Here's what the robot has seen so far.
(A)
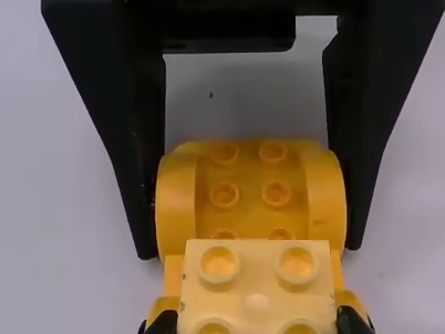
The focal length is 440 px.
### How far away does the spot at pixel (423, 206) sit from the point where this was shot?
15.5 cm

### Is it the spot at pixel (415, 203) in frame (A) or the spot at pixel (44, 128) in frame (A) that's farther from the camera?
The spot at pixel (44, 128) in frame (A)

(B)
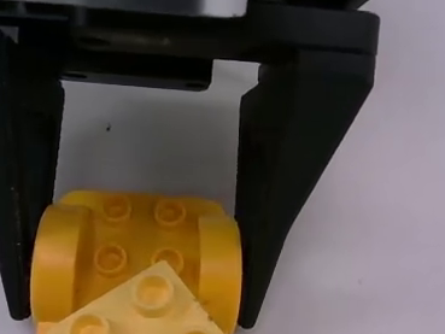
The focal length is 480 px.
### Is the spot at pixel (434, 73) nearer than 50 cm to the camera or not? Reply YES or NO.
YES

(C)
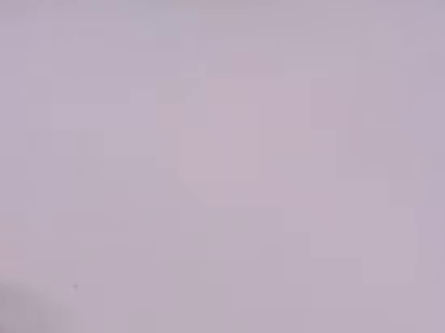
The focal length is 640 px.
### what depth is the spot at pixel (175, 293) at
24.9 cm

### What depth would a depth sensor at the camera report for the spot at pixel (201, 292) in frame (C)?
25.2 cm

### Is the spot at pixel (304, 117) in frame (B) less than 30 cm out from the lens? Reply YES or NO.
YES

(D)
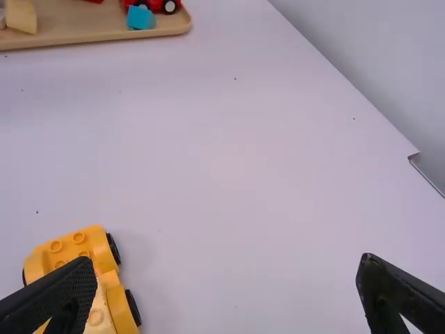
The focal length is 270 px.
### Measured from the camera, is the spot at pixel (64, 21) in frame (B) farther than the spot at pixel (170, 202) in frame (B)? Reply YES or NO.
NO

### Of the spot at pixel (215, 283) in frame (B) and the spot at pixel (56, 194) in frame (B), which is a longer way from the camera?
The spot at pixel (56, 194) in frame (B)

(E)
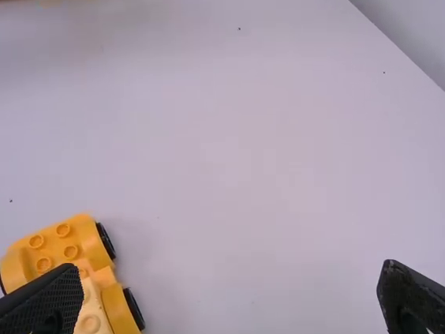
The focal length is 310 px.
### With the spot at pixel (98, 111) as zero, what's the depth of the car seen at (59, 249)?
-8.3 cm

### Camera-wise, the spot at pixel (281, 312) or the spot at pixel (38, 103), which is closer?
The spot at pixel (281, 312)

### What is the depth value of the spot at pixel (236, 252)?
22.6 cm

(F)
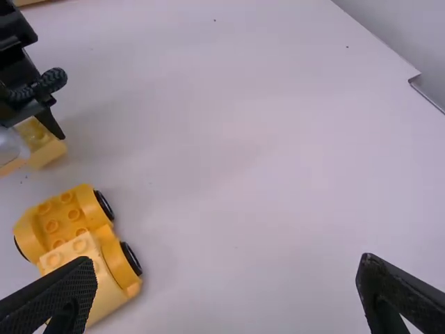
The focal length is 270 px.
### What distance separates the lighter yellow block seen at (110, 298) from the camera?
16.9 cm

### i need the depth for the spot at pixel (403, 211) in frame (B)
18.1 cm

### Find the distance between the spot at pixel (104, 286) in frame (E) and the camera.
18.5 cm

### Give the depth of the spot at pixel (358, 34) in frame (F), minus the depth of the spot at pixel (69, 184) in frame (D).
10.5 cm

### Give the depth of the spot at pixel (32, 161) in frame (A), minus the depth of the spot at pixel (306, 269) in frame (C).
-9.2 cm

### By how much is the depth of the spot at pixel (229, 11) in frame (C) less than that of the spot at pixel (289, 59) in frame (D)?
9.4 cm

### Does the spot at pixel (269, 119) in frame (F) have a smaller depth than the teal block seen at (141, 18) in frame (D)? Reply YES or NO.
YES

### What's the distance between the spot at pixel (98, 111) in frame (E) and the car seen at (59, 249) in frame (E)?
13.1 cm

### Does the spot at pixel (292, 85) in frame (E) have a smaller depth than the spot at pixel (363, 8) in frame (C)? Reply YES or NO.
YES

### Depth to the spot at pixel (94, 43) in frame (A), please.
11.4 cm

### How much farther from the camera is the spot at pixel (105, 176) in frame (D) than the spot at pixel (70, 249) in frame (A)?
11.5 cm

